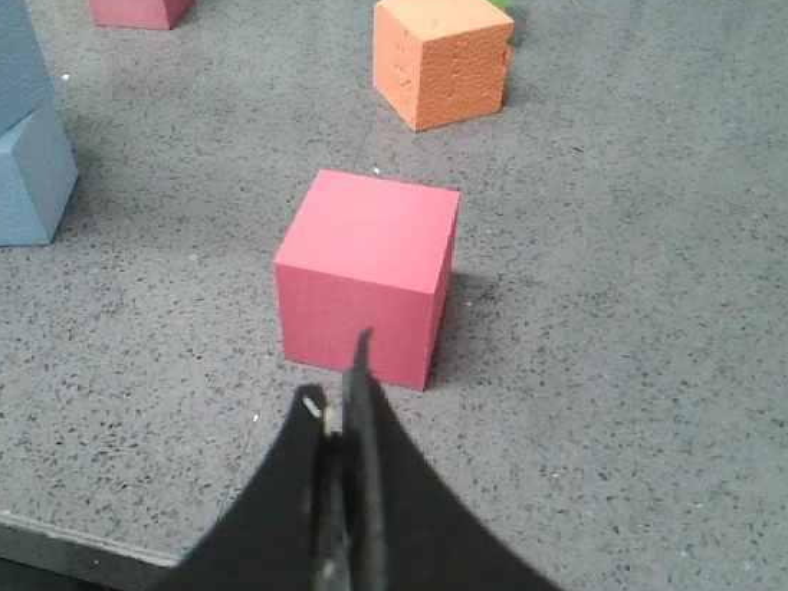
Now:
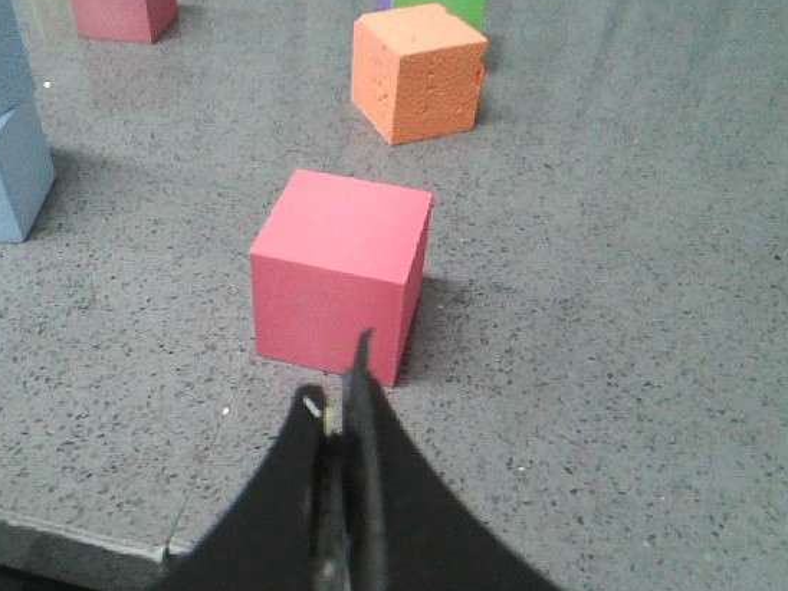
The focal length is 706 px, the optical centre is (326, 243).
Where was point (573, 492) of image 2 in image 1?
[608, 499]
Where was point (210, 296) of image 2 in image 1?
[236, 298]
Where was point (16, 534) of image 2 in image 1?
[56, 545]
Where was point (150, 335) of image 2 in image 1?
[178, 340]
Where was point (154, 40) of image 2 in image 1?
[171, 27]
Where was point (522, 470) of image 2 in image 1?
[556, 477]
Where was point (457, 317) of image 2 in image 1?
[487, 314]
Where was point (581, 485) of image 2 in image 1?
[617, 492]
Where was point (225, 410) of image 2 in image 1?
[255, 417]
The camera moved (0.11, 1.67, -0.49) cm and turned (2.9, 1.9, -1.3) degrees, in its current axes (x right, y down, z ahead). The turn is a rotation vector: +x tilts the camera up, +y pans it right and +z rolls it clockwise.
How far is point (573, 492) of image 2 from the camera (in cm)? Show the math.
Match in image 1: (608, 499)
Lens distortion: small
With the camera's turn undone = (608, 499) rotated by (-2.9, -1.9, 1.3) degrees = (580, 543)
Shift in y = 543 - 492 = 51 px
Pixels from centre = 543 - 243 = 300 px
Depth = (focal length · move down - pixels from centre · move ahead) / shift = (706 · 1.67 - 300 · (-0.49)) / 51 = (1179.02 - (-147)) / 51 = 1326.02 / 51 = 26.0 cm
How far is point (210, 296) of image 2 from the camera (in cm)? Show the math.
Match in image 1: (236, 298)
Lens distortion: small
With the camera's turn undone = (236, 298) rotated by (-2.9, -1.9, 1.3) degrees = (210, 332)
Shift in y = 332 - 296 = 36 px
Pixels from centre = 332 - 243 = 89 px
Depth = (focal length · move down - pixels from centre · move ahead) / shift = (706 · 1.67 - 89 · (-0.49)) / 36 = (1179.02 - (-43.61)) / 36 = 1222.63 / 36 = 34.0 cm
